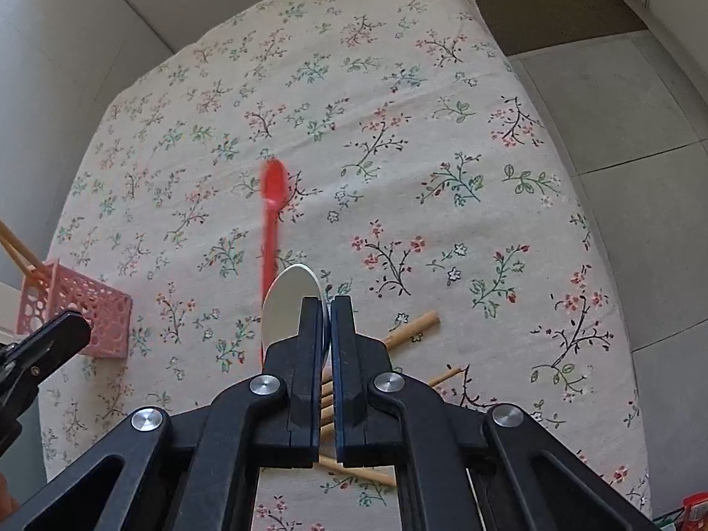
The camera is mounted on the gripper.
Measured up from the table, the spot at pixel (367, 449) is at 17.3 cm.
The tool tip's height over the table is 12.8 cm.
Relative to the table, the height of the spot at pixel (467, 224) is 0.0 cm.
